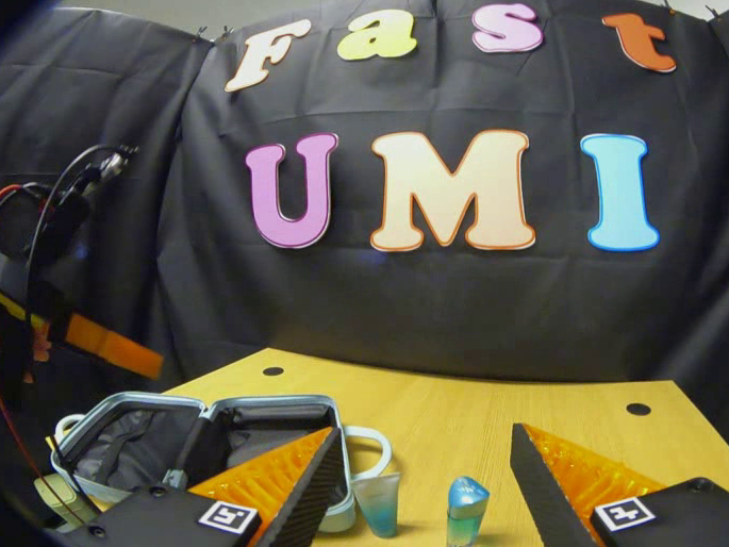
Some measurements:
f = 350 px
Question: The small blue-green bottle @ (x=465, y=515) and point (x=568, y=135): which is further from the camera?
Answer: point (x=568, y=135)

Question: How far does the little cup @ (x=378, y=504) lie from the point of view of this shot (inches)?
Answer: about 11.4 inches

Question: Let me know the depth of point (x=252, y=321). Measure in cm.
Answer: about 97.1 centimeters

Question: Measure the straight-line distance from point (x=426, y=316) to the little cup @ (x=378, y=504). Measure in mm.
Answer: about 519 millimeters

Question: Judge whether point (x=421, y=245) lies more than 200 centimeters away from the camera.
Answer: no

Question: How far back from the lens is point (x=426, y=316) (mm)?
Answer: about 759 millimeters

